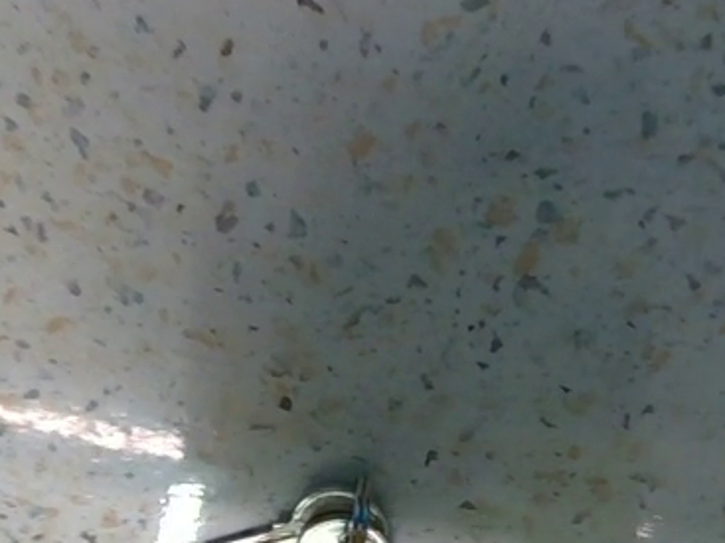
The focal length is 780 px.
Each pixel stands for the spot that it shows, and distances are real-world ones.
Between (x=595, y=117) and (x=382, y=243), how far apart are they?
3.1cm

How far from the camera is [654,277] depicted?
102 mm

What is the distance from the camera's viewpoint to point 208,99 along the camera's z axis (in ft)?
0.341

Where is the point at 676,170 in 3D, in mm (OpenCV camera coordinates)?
(39, -12, 100)

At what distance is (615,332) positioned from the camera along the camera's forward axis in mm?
104

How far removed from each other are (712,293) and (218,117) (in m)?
0.068

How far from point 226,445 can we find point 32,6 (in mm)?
67

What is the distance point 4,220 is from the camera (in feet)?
0.362

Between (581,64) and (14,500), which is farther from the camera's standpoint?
(14,500)

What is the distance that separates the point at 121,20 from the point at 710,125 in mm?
77

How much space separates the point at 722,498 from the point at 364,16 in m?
0.080

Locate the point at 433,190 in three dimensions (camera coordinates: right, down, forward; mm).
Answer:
(9, -11, 103)

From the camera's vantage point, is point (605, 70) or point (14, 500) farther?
point (14, 500)

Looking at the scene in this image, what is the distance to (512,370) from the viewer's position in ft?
0.349

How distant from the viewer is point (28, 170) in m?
0.108

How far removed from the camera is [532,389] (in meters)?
0.107

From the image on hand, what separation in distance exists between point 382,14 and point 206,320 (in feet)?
0.157

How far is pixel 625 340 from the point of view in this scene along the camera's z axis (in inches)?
4.10

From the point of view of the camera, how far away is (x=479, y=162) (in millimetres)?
102

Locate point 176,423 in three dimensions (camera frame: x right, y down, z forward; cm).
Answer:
(-2.8, 2.3, 11.3)
